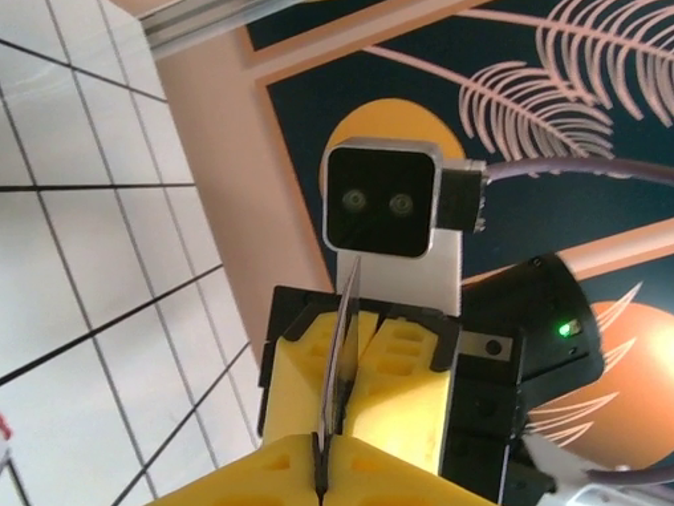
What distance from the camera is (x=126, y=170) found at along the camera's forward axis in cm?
46.0

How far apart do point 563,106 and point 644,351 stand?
319 millimetres

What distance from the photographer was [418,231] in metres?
0.20

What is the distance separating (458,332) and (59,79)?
37.1 centimetres

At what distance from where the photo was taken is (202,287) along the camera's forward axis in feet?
1.80

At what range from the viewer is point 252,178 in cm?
67.8

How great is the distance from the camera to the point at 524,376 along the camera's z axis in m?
0.27

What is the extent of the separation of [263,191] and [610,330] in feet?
1.55

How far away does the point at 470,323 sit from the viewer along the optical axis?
0.21m

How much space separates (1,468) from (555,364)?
9.51 inches

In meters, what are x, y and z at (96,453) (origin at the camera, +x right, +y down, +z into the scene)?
(-0.146, 0.122, 0.306)

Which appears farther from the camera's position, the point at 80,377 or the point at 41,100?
the point at 41,100

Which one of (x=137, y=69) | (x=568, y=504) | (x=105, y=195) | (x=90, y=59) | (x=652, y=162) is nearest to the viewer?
(x=568, y=504)

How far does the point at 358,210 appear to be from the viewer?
0.20 meters

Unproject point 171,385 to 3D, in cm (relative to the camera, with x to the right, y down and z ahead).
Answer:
(-13.5, 10.9, 42.0)

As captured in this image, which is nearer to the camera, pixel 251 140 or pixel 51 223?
pixel 51 223

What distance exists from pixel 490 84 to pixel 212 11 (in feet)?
1.13

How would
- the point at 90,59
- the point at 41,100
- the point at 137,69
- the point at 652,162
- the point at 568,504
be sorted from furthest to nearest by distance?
the point at 652,162
the point at 137,69
the point at 90,59
the point at 41,100
the point at 568,504

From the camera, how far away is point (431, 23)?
638mm

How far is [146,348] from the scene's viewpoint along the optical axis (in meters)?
0.40

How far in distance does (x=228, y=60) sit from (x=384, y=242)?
543 millimetres

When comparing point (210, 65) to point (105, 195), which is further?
point (210, 65)

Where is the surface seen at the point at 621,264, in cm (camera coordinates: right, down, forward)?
(34.8, 1.5, 65.5)
